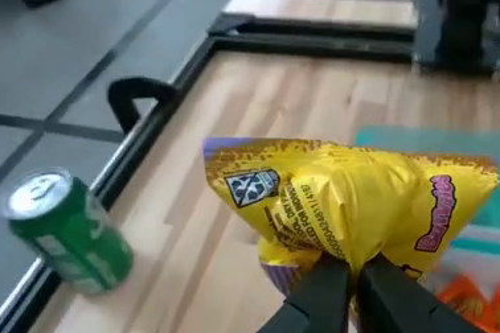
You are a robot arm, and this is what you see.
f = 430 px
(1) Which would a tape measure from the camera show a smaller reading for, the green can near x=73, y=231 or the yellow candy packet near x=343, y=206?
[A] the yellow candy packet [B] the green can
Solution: A
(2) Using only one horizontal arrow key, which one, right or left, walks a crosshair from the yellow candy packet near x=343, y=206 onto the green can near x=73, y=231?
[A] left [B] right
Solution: A
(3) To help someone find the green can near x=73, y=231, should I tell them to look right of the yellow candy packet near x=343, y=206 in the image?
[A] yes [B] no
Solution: B
